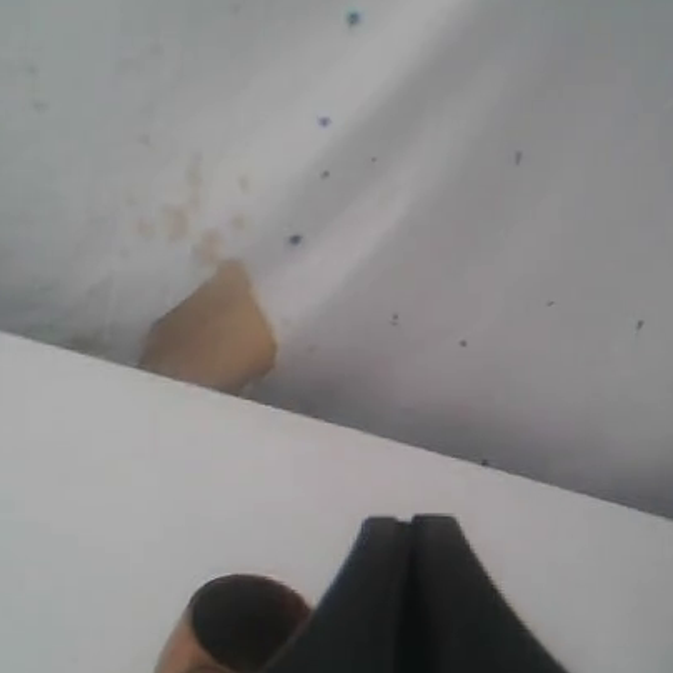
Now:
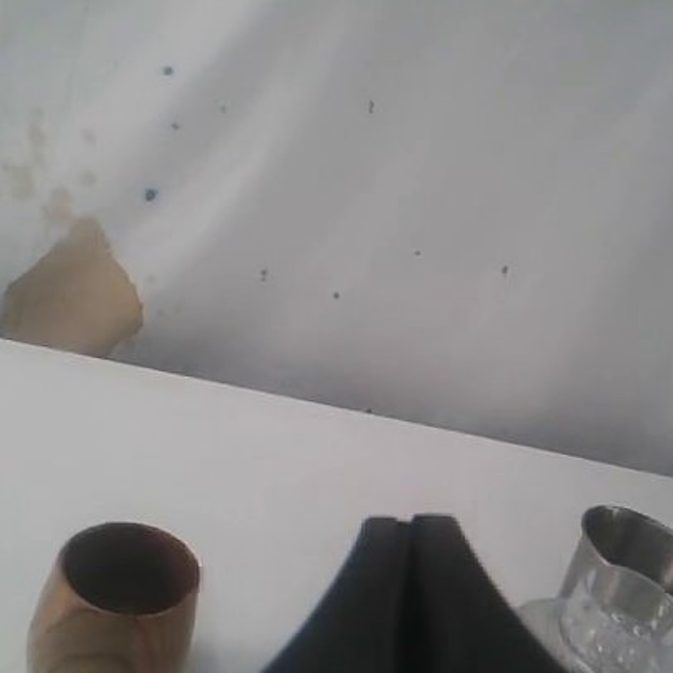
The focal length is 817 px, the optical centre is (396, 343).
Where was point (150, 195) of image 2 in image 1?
[295, 240]
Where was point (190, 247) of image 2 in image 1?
[326, 291]
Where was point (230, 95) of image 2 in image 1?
[376, 147]
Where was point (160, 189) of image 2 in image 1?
[305, 234]
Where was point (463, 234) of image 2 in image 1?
[601, 290]
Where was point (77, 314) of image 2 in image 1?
[215, 350]
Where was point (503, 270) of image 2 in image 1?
[641, 330]
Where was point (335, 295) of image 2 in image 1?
[464, 346]
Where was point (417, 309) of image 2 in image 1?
[547, 364]
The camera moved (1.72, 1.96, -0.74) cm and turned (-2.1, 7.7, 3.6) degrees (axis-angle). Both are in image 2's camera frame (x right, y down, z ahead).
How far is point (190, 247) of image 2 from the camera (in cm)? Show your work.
In image 1: (326, 291)
Lens distortion: small
Without the rotation = (326, 291) rotated by (2.1, -7.7, -3.6) degrees = (209, 268)
Shift in y = 268 - 247 = 21 px
Pixels from centre = 268 - 343 = -75 px
Depth = (focal length * move down - pixels from centre * move ahead) / shift = (817 * 1.96 - (-75) * (-0.74)) / 21 = (1601.32 - 55.5) / 21 = 1545.82 / 21 = 73.6 cm
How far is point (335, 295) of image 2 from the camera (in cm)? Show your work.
In image 1: (464, 346)
Lens distortion: small
Without the rotation = (464, 346) rotated by (2.1, -7.7, -3.6) degrees = (353, 315)
Shift in y = 315 - 295 = 20 px
Pixels from centre = 315 - 343 = -28 px
Depth = (focal length * move down - pixels from centre * move ahead) / shift = (817 * 1.96 - (-28) * (-0.74)) / 20 = (1601.32 - 20.72) / 20 = 1580.6 / 20 = 79.0 cm
